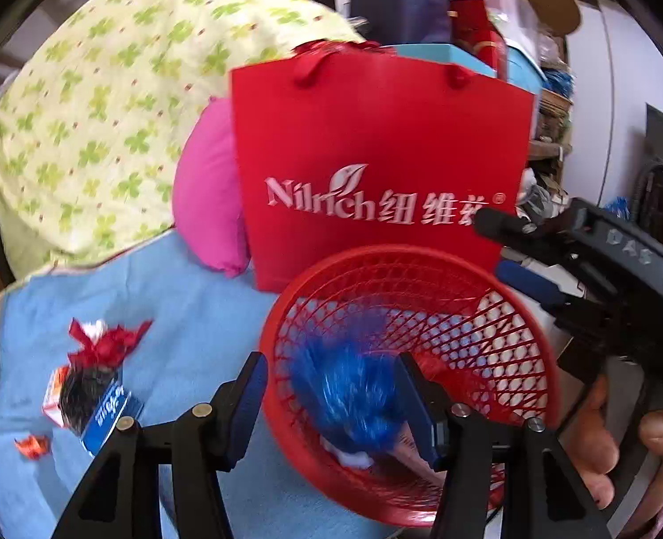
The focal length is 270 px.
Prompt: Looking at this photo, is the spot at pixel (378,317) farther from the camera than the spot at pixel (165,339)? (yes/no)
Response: no

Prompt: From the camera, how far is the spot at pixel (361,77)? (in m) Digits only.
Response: 0.19

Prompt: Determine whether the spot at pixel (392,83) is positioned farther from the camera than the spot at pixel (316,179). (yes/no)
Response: no

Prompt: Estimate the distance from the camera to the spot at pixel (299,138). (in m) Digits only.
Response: 0.24

